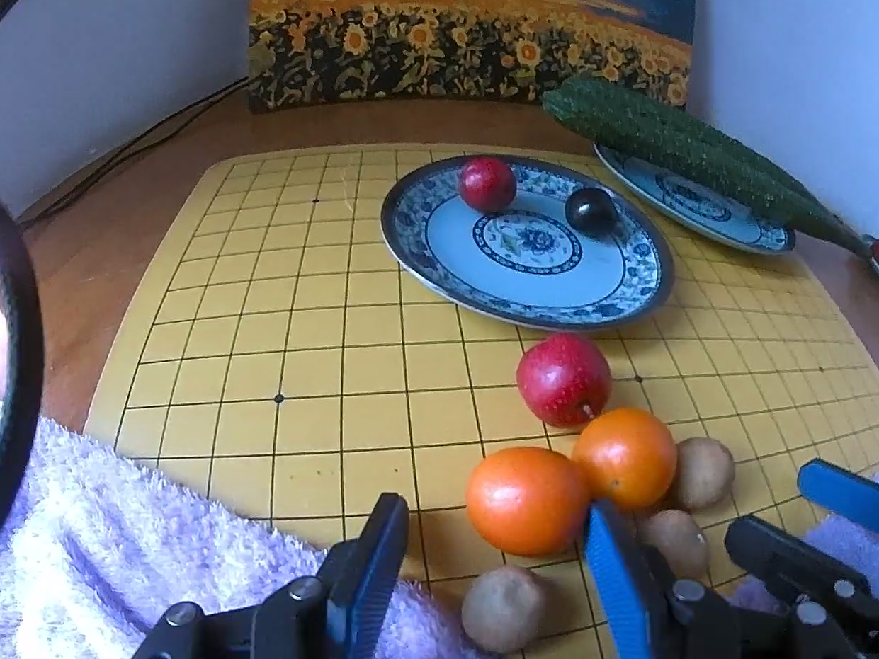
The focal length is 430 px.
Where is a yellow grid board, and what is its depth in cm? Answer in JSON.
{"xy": [263, 363], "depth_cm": 14.9}
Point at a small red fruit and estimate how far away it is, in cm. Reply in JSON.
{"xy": [487, 182], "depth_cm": 19.8}
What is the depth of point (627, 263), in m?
0.213
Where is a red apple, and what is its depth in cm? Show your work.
Location: (564, 379)
Edge pixels: (528, 407), (602, 354)
Apparent span = sqrt((602 - 528)^2 + (407 - 354)^2) = 91 px
Actual span: about 3.0 cm
Depth = focal length * actual span / apparent span = 430 * 3.0 / 91 = 14.2 cm
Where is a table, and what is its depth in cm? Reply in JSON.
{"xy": [156, 165], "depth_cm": 24.0}
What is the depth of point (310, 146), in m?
0.262
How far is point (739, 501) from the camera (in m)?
0.148
